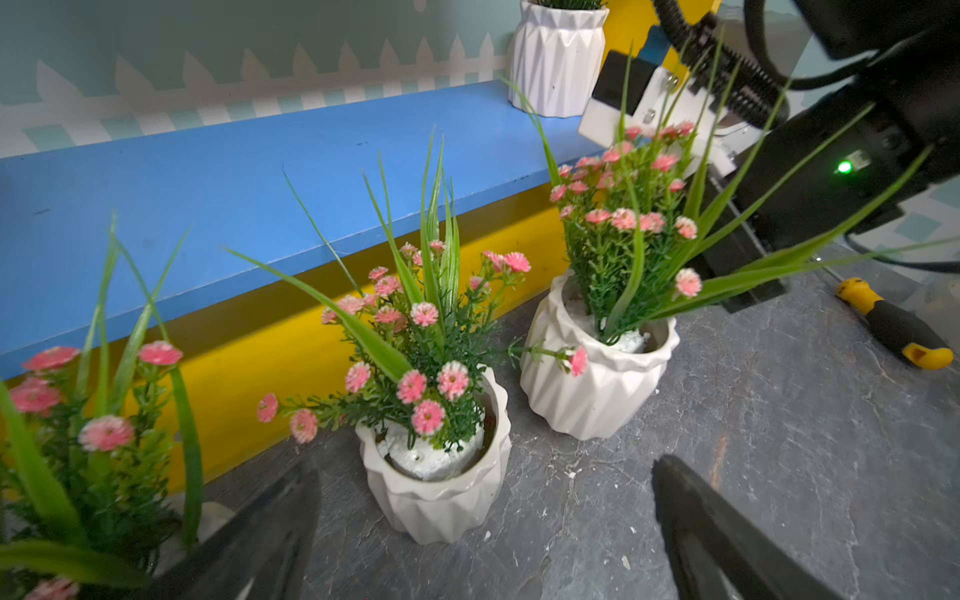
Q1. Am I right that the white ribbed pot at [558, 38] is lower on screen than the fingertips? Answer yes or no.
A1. no

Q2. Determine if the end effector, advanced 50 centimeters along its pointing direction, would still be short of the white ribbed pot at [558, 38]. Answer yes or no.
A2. no

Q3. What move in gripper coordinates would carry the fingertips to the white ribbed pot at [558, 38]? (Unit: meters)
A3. right: 0.066 meters; up: 0.141 meters; forward: 0.298 meters

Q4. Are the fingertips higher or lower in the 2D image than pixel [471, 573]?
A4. higher

